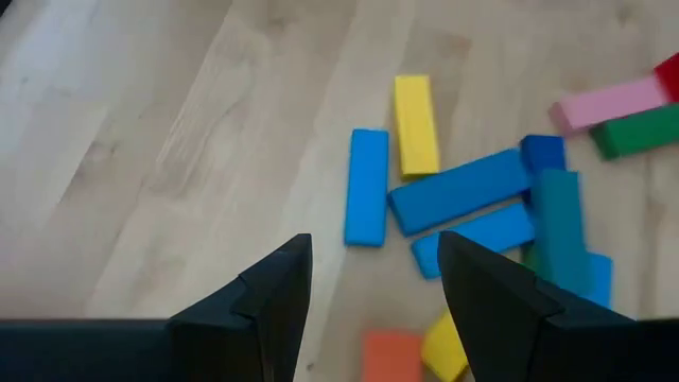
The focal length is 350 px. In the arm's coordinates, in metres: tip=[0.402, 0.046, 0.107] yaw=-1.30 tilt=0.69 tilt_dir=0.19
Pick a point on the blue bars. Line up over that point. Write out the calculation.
Blue bars: pixel (460, 191)
Where the gripper would land: (347, 283)
Offset right in the image ≈ 0.071 m
Offset up in the image ≈ 0.056 m
Image right, in the arm's axes = (cos(yaw), sin(yaw)) = (cos(-1.30), sin(-1.30)) = (0.267, -0.964)
Image up, in the arm's axes = (-sin(yaw), cos(yaw)) = (0.964, 0.267)
Move = offset right × image right + offset up × image up = 0.071 × (0.267, -0.964) + 0.056 × (0.964, 0.267) = (0.073, -0.053) m
New position = tip + move = (0.402, 0.046) + (0.073, -0.053) = (0.475, -0.007) m
Distance to move = √(0.073² + (-0.053)²) = 0.090 m
Lined up before moving (within 0.02 m)? 0.090 ≥ 0.02, so no
